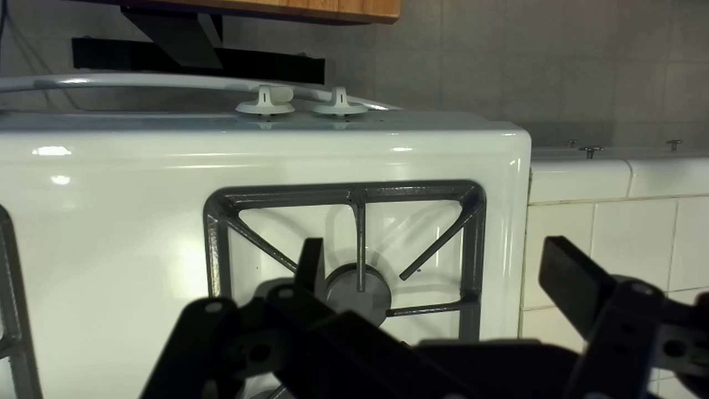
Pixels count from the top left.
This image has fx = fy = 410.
**Question:** Determine whether the burner grate at (343, 194) is located at a distance greater than 30 inches from the camera. (yes/no)
**Answer:** no

**Question:** Determine whether pixel (87, 346) is located at a distance greater than 8.6 inches from the camera. (yes/no)
**Answer:** yes

**Question:** Determine whether pixel (167, 126) is located at a distance greater than 28 inches from the camera. (yes/no)
**Answer:** no

**Question:** Determine whether pixel (309, 236) is located at a distance greater than 10 inches from the camera. (yes/no)
**Answer:** yes

**Question:** Determine whether pixel (616, 248) is located at a distance greater than 10 inches from the camera. (yes/no)
**Answer:** yes

